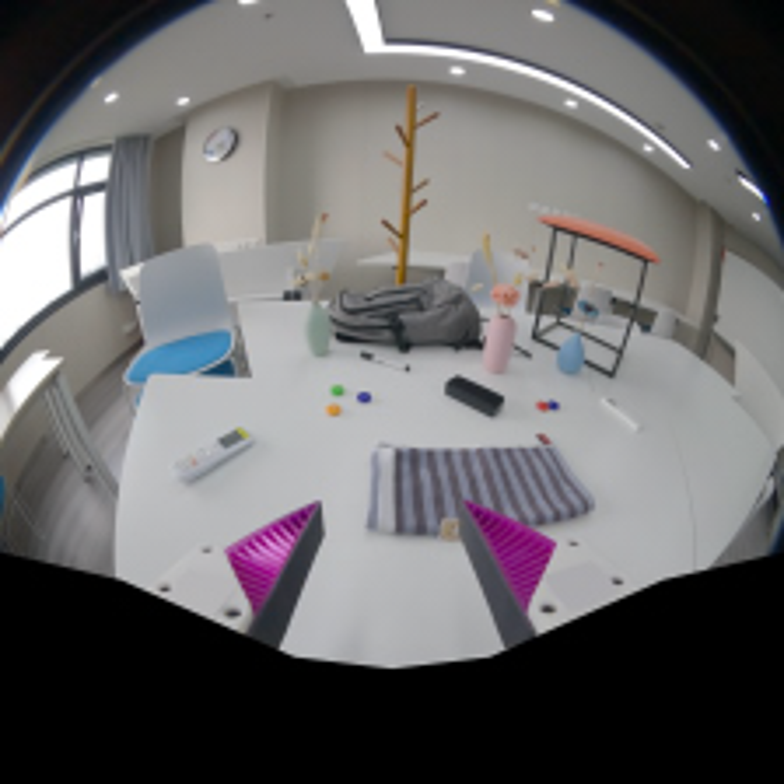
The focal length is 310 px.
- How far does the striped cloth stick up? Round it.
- 0.02 m.
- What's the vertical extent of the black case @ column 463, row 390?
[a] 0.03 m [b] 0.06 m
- [a]
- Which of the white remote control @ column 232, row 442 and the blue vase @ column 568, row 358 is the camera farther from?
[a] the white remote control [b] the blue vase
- [b]
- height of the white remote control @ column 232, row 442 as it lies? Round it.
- 0.03 m.
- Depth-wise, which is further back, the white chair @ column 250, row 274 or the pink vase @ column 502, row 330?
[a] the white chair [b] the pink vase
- [a]
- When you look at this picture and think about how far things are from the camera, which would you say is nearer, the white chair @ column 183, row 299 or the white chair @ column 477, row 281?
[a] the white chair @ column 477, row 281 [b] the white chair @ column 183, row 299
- [b]
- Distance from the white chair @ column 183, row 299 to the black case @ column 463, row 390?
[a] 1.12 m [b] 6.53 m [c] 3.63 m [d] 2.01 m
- [a]
